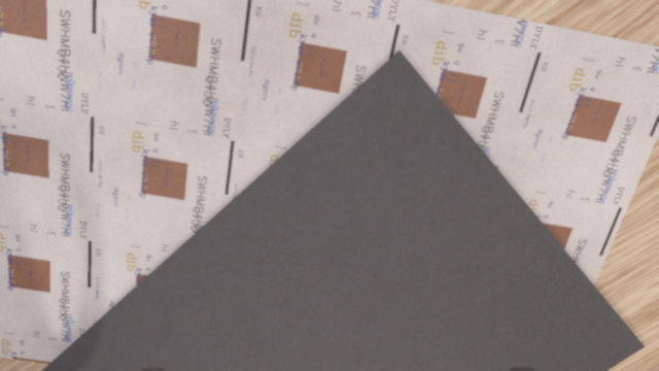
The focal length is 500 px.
Could you tell me how far apart the spot at pixel 307,54 and the spot at pixel 12,361 really are?
A) 22.2 cm B) 32.9 cm C) 14.9 cm
A)

Say which is nearer to the lens: the spot at pixel 217,66 or the spot at pixel 481,269.
A) the spot at pixel 481,269 B) the spot at pixel 217,66
B)

So how far away from us is the spot at pixel 193,276 in this picture?
A) 5.1 cm B) 11.1 cm C) 53.2 cm D) 24.4 cm
D)

